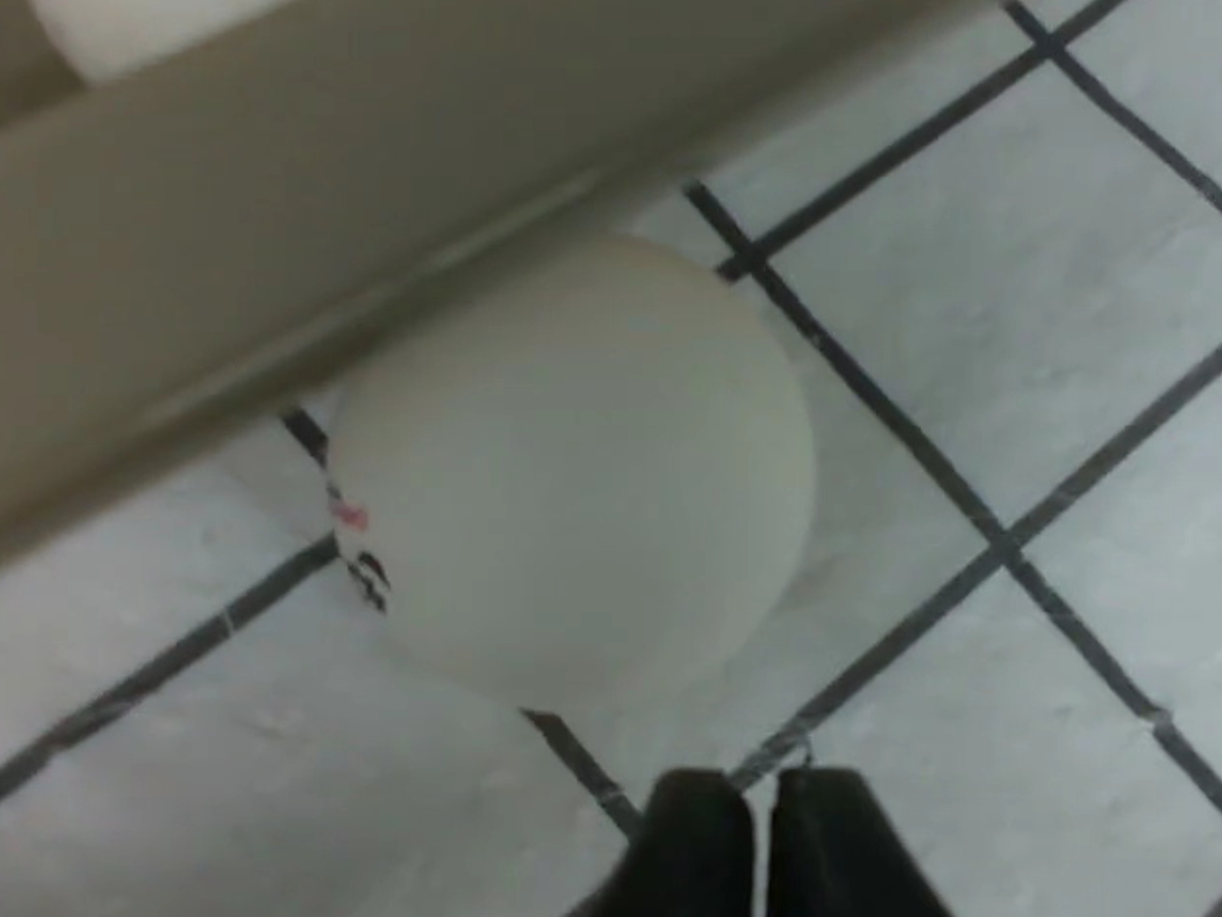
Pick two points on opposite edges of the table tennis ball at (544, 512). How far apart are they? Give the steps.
Actual size ~ 4.2 cm
Edges: (380, 604), (793, 375)
Size in the image = sqrt((793 - 380)**2 + (604 - 375)**2) = 472 px
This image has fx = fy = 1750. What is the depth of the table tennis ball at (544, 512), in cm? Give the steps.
Depth = focal length * actual size / size in the image = 1750 * 4.2 / 472 = 15.6 cm
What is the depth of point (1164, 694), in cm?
17.7
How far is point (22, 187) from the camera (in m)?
0.07
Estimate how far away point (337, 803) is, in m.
0.15
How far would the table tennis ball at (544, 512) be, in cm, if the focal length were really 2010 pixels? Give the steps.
Depth = focal length * actual size / size in the image = 2010 * 4.2 / 472 = 17.9 cm
